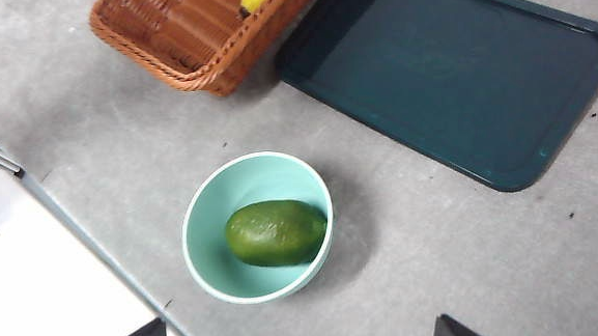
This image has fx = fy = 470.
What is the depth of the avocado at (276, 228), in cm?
36.5
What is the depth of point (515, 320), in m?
0.326
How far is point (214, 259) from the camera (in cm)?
37.3
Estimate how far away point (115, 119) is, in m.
0.509
